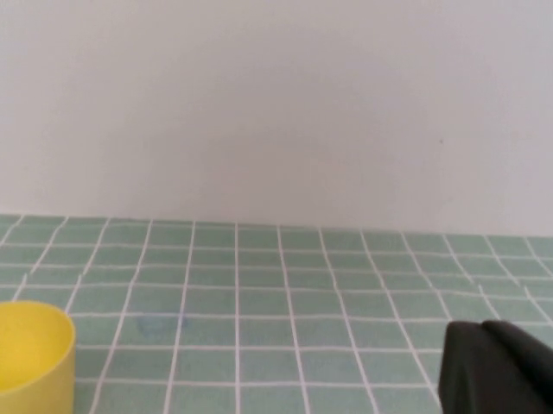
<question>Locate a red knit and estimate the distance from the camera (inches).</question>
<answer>I'd need a view that shows the red knit, and this one doesn't.</answer>
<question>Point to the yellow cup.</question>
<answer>30,357</answer>
